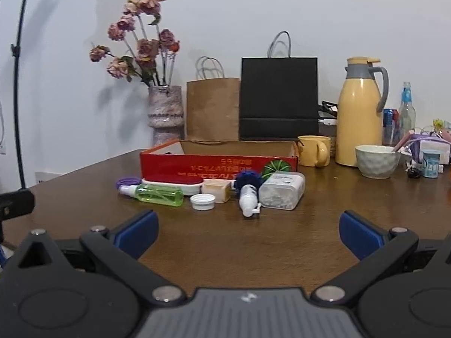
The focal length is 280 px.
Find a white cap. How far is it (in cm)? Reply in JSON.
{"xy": [202, 202], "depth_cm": 43.9}
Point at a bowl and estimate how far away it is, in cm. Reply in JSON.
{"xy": [377, 160], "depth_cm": 59.1}
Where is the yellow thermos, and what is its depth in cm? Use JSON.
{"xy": [358, 116], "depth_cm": 71.5}
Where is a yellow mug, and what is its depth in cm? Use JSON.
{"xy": [313, 150], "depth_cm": 74.1}
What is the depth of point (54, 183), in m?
0.55
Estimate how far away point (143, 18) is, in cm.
100.3
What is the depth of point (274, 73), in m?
0.86
